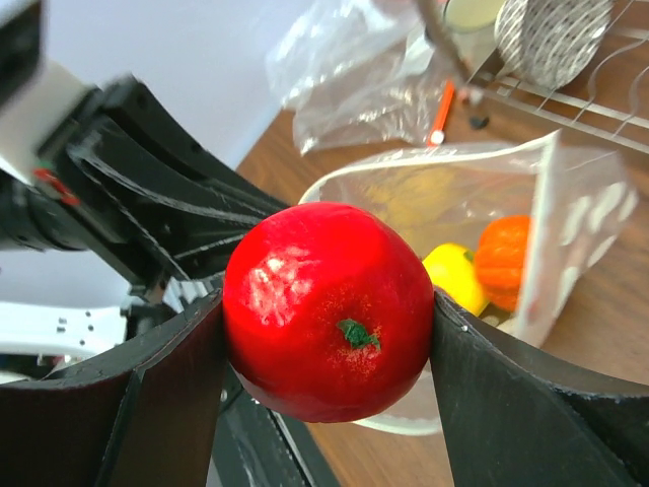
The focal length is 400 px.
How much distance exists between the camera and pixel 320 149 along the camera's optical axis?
62.7 centimetres

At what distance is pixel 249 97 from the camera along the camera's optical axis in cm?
70.6

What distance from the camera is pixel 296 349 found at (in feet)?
0.367

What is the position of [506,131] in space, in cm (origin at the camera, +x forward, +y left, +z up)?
(45.5, -20.0, 13.6)

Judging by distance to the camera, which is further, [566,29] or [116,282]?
[116,282]

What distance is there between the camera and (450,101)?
1.664 feet

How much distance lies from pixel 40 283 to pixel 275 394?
0.758 meters

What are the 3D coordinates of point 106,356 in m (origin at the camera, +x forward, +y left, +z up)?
(0.085, 0.049, -0.023)

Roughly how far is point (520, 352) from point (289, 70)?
661mm

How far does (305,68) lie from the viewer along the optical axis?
0.632m

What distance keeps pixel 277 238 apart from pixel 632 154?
39.9 centimetres

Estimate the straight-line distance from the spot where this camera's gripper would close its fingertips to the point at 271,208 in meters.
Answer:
0.080

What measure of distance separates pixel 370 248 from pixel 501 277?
22.6cm

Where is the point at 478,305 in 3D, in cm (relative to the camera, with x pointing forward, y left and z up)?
(35.9, -13.1, -5.0)

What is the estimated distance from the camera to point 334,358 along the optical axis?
112mm

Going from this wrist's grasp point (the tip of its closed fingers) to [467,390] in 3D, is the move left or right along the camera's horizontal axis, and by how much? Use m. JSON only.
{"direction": "right", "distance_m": 0.036}

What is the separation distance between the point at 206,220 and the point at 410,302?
126 mm

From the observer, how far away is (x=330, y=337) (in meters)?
0.113

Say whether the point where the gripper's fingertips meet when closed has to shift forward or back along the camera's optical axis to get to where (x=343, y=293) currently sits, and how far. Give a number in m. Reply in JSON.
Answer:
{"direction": "back", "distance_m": 0.036}

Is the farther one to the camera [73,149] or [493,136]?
[493,136]

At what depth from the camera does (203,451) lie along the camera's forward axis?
11.1cm

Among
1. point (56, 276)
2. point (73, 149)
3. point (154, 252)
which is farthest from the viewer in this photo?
point (56, 276)

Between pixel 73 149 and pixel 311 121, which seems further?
pixel 311 121

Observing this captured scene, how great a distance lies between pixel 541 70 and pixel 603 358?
277mm

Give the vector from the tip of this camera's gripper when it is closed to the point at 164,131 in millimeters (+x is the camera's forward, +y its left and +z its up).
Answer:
(44, 81, 76)

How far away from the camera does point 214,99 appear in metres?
0.675

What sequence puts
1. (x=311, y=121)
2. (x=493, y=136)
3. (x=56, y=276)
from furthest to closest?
1. (x=56, y=276)
2. (x=311, y=121)
3. (x=493, y=136)
